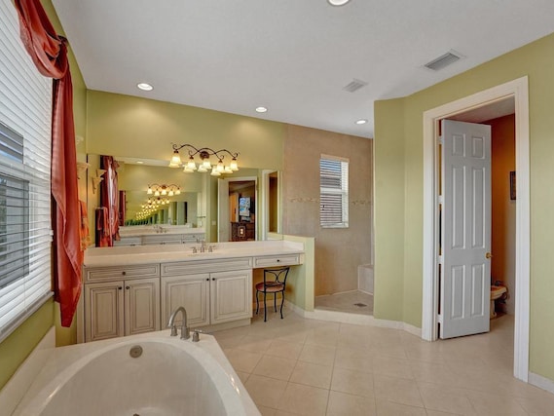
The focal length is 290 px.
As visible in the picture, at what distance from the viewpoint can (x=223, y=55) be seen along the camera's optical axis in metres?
2.31

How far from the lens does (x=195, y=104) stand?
3310mm

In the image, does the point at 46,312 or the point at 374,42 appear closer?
the point at 46,312

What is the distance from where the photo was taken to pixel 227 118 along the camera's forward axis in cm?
359

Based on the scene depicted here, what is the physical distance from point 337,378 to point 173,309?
1.64m

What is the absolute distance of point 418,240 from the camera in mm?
3106

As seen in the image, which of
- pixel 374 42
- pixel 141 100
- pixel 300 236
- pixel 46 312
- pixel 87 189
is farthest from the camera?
pixel 300 236

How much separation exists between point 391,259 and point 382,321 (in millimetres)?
726

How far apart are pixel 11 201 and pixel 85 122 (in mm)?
1892

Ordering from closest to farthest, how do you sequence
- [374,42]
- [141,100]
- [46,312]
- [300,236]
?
[46,312], [374,42], [141,100], [300,236]

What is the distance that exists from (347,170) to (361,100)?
143 centimetres

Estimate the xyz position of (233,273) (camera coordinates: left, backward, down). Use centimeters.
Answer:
(49, -316, 73)

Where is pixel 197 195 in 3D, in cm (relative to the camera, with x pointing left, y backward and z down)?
(99, -347, -15)

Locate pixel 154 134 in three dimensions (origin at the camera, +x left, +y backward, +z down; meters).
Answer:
(1.40, -3.18, -0.83)

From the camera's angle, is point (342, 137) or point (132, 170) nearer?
point (132, 170)

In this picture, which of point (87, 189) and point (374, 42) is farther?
point (87, 189)

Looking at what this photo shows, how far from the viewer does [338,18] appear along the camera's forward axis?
192 centimetres

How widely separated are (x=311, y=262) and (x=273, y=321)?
0.84 m

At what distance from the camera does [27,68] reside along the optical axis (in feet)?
4.57

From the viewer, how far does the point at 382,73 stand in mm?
2696

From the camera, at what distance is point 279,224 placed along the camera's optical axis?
13.0ft

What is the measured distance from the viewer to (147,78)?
8.71 ft

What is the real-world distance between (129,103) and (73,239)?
6.36ft
